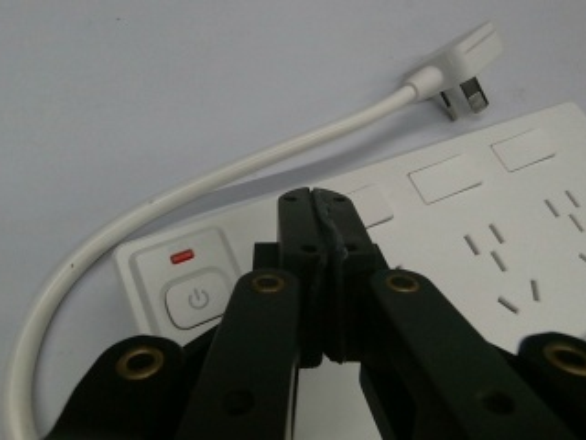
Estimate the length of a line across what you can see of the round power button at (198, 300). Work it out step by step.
Physical size ≈ 1.3 cm
Edge pixels: (189, 277), (206, 319)
Size in the image = sqrt((206 - 189)^2 + (319 - 277)^2) = 45 px
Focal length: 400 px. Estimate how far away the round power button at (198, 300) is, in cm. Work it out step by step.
Depth = focal length * physical size / size in the image = 400 * 1.3 / 45 = 11.6 cm
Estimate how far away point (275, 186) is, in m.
0.166
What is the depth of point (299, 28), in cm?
20.6
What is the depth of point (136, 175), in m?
0.156
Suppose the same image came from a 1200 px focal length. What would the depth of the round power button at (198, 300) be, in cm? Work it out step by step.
Depth = focal length * physical size / size in the image = 1200 * 1.3 / 45 = 34.7 cm
